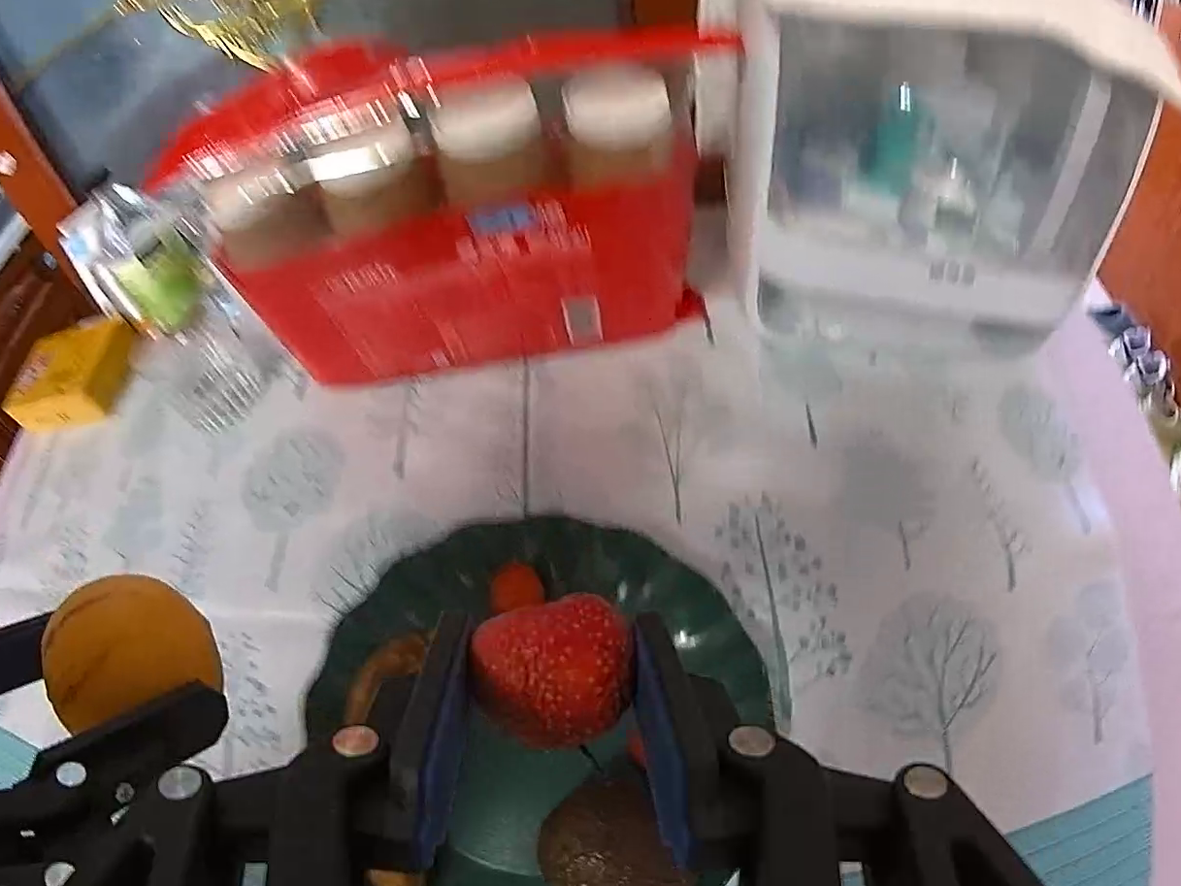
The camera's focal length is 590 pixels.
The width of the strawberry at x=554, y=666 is 1.2 inches.
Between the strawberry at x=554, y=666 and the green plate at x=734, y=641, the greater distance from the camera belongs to the green plate.
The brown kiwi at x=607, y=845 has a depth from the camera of 8.0 inches.
